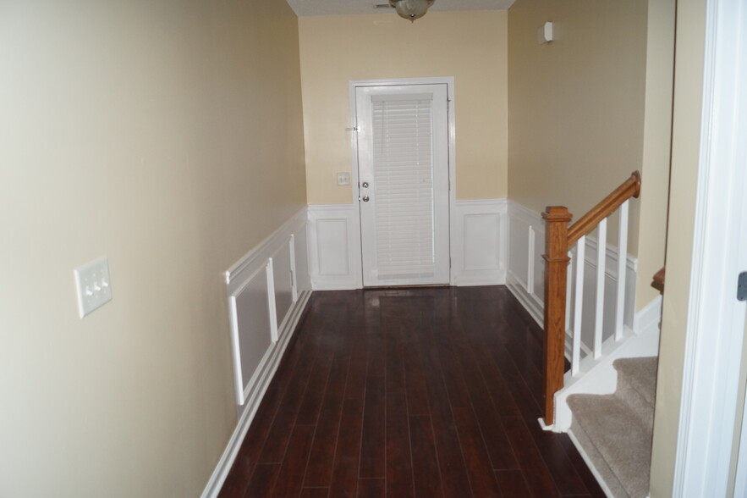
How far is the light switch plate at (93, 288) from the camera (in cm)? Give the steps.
Edge pixels: (106, 257), (80, 318)
Real size ≈ 16.6 cm
Apparent size = √((106 - 80)² + (318 - 257)²) = 66 px
Focal length ≈ 560 px
Depth = focal length × real size / apparent size = 560 × 16.6 / 66 = 140.8 cm
